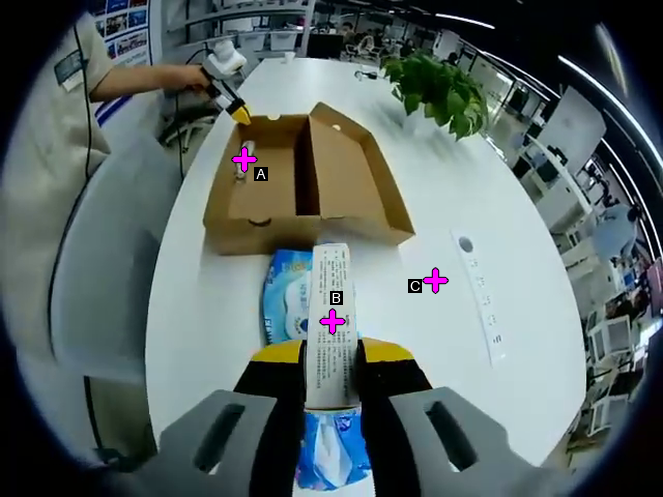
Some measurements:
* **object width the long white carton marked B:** 3cm
